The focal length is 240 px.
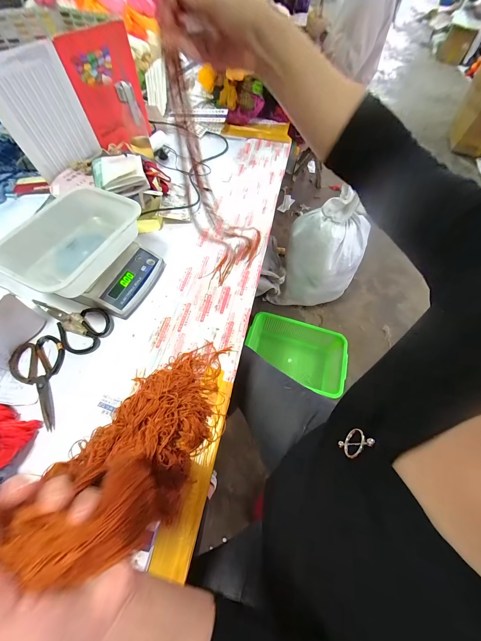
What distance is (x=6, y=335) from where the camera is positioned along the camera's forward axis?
1.622 ft

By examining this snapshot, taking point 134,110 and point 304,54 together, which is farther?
point 134,110

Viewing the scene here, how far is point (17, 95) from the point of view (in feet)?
1.911

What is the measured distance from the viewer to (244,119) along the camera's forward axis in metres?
1.065

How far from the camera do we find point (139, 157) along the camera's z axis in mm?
720

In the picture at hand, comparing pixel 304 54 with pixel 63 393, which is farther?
pixel 63 393

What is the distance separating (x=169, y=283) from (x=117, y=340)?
18.6 cm

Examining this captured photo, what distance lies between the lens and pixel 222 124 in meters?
1.013

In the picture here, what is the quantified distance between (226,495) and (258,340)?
0.673 m

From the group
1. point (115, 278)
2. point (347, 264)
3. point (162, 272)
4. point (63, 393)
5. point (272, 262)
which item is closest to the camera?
point (63, 393)

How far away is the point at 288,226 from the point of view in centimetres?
176.2

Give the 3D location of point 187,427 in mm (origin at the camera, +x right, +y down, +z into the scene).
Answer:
(-93, 188, 422)

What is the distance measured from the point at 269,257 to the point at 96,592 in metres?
1.255

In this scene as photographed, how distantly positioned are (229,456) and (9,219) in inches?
43.35

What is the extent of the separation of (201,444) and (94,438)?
0.187 m

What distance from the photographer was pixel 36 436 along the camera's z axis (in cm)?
45.0

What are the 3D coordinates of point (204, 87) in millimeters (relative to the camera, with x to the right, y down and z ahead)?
(-155, -1007, 1031)

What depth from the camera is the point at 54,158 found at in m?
0.691

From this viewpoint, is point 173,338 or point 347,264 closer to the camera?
point 173,338

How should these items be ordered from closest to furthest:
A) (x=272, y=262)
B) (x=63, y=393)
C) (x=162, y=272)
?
(x=63, y=393)
(x=162, y=272)
(x=272, y=262)

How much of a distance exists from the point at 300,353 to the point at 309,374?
107 mm

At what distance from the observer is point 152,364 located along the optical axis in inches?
20.31

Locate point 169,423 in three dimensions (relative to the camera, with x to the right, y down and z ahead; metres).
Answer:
(-0.122, 0.176, 0.410)
